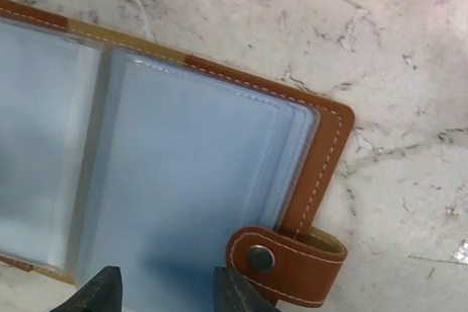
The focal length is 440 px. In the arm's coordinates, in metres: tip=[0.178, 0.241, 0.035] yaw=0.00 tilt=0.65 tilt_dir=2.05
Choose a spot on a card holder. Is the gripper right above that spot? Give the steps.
Card holder: at (114, 153)
Going straight down, the gripper lands at: (182, 260)
Offset right in the picture ~ -0.024 m
Offset up in the picture ~ 0.038 m
Picture right, in the arm's axes = (cos(yaw), sin(yaw)) = (cos(0.00), sin(0.00)) = (1.000, 0.000)
Picture up, in the arm's axes = (-sin(yaw), cos(yaw)) = (0.000, 1.000)
Move = offset right * picture right + offset up * picture up = -0.024 * (1.000, 0.000) + 0.038 * (0.000, 1.000) = (-0.024, 0.038) m
Target = tip + move = (0.178, 0.241) + (-0.024, 0.038) = (0.154, 0.279) m
Distance to move = sqrt((-0.024)**2 + 0.038**2) = 0.045 m
Lined up (within 0.02 m)? 0.045 >= 0.02, so no
